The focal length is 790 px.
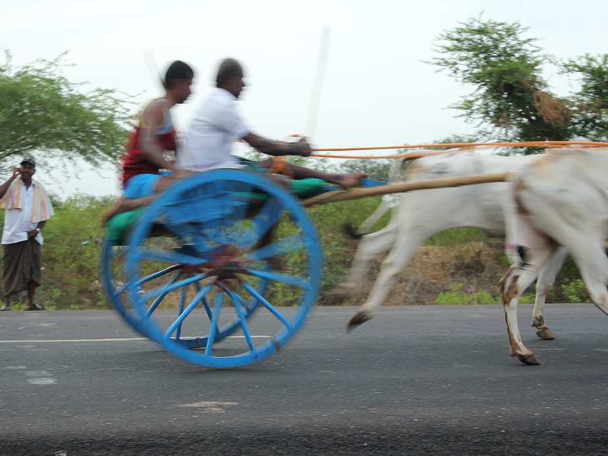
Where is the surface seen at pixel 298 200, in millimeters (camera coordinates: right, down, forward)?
(-39, -192, 5496)

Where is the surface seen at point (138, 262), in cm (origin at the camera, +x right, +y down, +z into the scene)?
(-100, 21, 477)

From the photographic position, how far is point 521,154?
41.2 ft

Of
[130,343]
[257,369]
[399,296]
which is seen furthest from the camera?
[399,296]

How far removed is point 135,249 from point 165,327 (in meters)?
3.24

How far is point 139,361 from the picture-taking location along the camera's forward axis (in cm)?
565

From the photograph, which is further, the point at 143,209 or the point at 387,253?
the point at 387,253

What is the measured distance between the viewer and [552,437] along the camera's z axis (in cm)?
393

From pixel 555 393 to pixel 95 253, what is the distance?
31.3 ft

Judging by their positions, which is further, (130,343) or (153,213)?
(130,343)

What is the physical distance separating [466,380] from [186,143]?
241 cm

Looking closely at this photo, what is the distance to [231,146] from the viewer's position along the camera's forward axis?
541 cm

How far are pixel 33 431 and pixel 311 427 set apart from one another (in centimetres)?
136

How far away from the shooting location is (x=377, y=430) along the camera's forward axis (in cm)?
394

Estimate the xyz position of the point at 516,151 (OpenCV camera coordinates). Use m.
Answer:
(3.47, -1.25, 12.95)

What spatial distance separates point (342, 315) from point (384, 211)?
1613 mm

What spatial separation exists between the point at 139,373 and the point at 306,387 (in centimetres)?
115

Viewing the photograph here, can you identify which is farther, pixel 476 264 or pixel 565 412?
pixel 476 264

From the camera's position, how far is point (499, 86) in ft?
45.0

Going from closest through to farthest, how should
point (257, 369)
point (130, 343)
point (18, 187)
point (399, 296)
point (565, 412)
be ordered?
point (565, 412) < point (257, 369) < point (130, 343) < point (18, 187) < point (399, 296)

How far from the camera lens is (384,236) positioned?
724 cm

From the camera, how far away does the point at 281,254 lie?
212 inches

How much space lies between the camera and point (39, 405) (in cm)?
439
